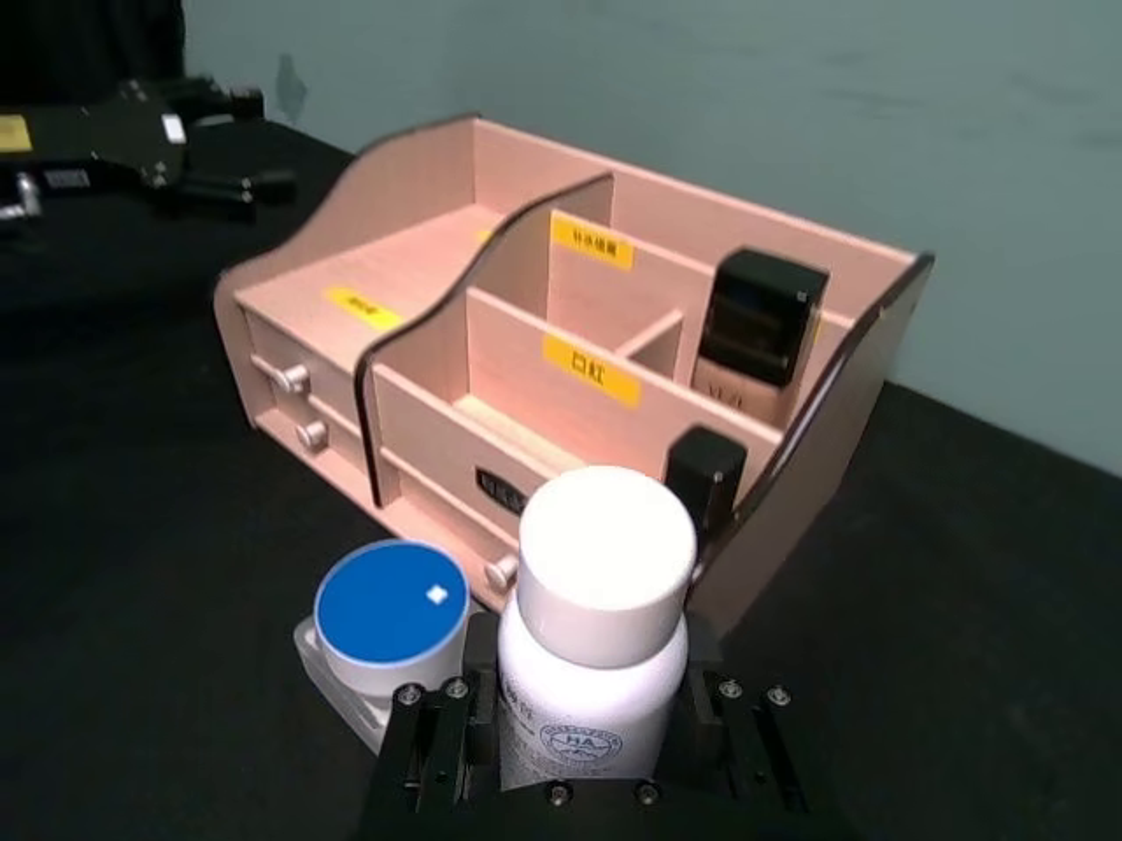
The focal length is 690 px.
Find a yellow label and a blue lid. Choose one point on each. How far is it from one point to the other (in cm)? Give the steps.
Yellow label: at (589, 368), depth ≈ 28.3 cm
Blue lid: at (391, 603), depth ≈ 24.2 cm
Gap in the image plane ≈ 11.2 cm
Depth gap = 28.3 − 24.2 = 4.1 cm
Straight-line distance = √(gap in the image plane² + depth gap²) = √(11.2² + 4.1²) = 11.9 cm
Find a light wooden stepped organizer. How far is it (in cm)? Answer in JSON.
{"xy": [488, 305], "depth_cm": 30.9}
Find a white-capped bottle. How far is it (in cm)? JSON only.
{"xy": [593, 647], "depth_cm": 12.6}
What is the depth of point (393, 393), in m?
0.290
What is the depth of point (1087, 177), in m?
0.364
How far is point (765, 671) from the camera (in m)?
0.286
